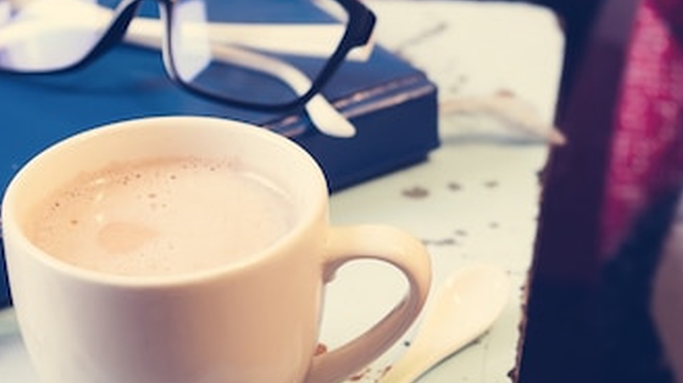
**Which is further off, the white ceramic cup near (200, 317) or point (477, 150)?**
Point (477, 150).

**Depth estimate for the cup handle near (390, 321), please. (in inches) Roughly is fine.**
22 in.

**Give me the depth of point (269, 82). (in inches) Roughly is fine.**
26 in.

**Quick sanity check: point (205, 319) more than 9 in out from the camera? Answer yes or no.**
Yes.

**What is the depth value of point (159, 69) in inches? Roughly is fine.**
26 in.

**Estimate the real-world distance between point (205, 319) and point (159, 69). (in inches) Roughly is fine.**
7 in.

